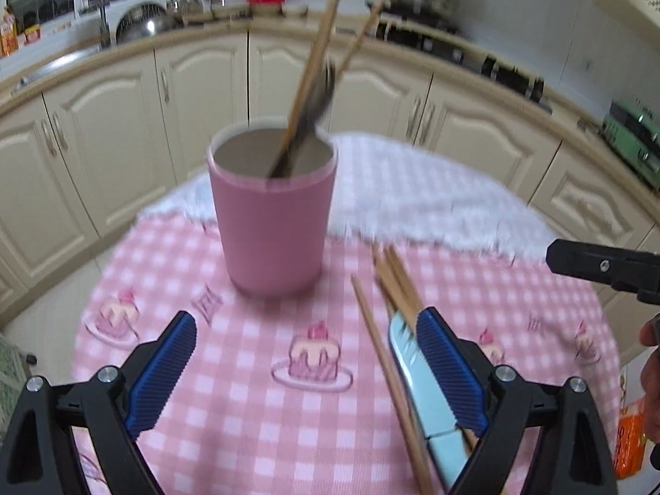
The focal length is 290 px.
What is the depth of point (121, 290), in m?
0.212
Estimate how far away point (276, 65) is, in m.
1.042
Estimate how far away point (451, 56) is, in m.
0.692
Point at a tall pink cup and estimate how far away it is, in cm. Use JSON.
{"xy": [272, 224], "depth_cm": 16.6}
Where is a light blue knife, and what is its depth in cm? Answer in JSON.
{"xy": [446, 445], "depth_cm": 13.6}
